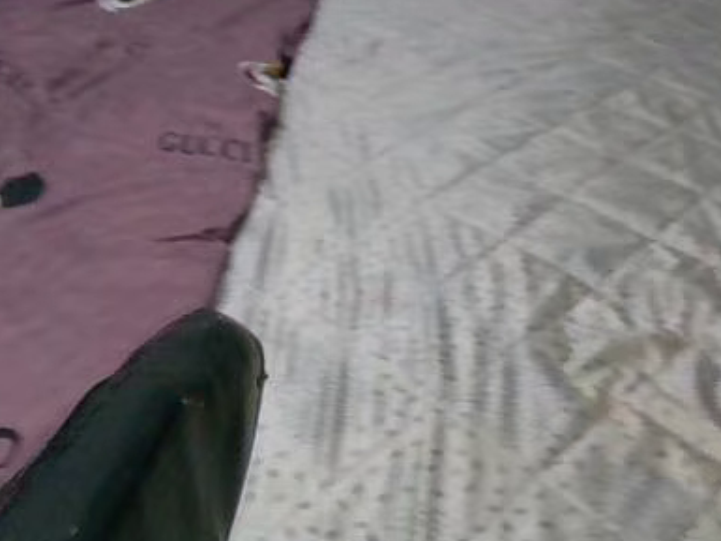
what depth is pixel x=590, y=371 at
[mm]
571 mm
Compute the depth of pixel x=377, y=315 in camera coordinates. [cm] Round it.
63 cm
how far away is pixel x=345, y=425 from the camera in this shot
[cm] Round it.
55 cm
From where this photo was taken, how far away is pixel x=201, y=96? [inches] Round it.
34 in
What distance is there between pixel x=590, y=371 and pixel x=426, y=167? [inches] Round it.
12 in
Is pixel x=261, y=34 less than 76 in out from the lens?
yes
